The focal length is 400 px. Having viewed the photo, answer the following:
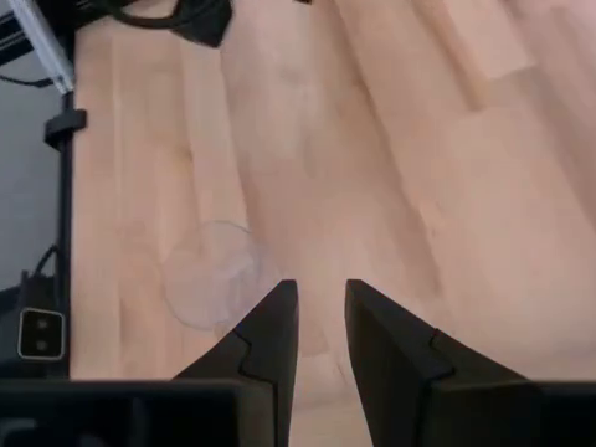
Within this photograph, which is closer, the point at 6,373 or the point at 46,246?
the point at 6,373

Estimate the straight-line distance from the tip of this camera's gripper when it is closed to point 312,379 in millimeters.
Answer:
215

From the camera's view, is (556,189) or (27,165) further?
(27,165)

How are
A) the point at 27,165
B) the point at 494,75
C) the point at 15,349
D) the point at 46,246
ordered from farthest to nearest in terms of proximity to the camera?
the point at 27,165 > the point at 46,246 > the point at 494,75 > the point at 15,349

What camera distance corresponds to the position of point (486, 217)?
0.310 m

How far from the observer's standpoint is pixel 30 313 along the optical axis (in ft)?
1.125

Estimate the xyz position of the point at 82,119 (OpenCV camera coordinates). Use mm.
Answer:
(-256, -123, 473)

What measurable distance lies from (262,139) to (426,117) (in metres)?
0.152

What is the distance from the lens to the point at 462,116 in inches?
13.58

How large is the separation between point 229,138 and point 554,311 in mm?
312

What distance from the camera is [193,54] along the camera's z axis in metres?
0.464

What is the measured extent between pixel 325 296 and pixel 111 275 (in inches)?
8.41

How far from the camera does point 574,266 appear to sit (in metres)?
0.282

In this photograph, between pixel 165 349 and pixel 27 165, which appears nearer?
pixel 165 349

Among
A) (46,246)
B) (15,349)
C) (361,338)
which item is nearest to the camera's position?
(361,338)

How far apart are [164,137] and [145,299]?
0.175 meters

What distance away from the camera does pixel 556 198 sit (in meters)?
0.301

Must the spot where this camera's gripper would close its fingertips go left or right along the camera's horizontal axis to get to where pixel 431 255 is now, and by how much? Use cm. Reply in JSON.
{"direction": "right", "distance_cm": 9.4}

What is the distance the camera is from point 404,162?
1.130ft

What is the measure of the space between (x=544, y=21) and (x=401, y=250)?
0.799 feet

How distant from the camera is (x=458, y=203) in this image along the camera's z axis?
0.319m

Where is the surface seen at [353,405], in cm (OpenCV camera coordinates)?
(3.5, 11.7, 25.8)

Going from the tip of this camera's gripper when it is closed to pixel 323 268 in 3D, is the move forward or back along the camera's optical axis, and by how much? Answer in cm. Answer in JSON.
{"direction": "forward", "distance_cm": 22.1}

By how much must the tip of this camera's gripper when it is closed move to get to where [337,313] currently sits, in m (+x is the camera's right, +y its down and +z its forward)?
(0.022, 0.051, 0.205)

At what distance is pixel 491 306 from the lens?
0.287m

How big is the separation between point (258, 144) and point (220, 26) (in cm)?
12.7

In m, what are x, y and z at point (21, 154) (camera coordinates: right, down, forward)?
(-0.344, -0.086, 0.494)
